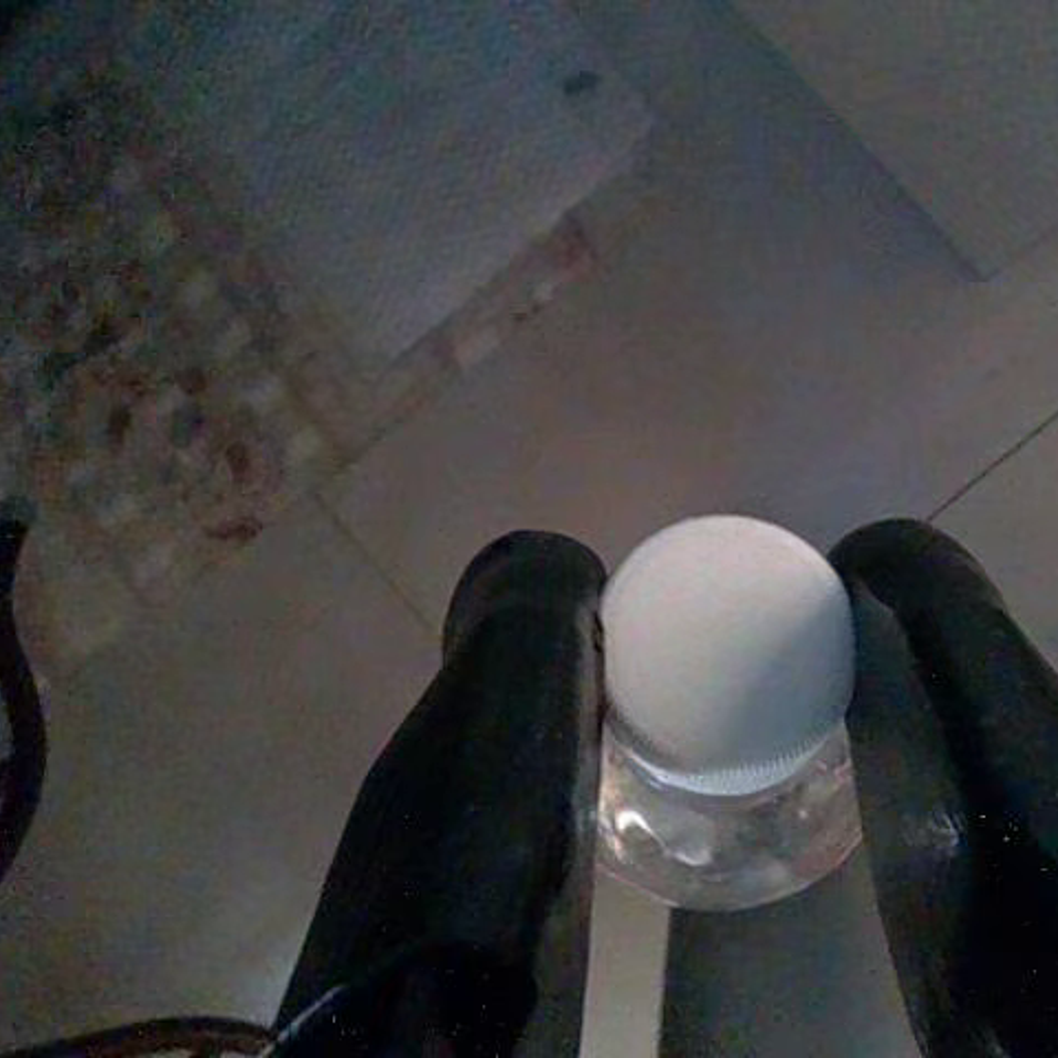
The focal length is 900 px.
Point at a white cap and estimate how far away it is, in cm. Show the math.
Pixel: (726, 616)
Opposite edges: (720, 516), (738, 793)
Size in pixels = √((738 − 720)² + (793 − 516)²) = 278 px
Actual size ≈ 2.7 cm
Distance from the camera = focal length × actual size ÷ size in pixels = 900 × 2.7 ÷ 278 = 8.7 cm
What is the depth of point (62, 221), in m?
0.715
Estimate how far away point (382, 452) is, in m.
0.683
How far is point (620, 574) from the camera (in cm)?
8.9
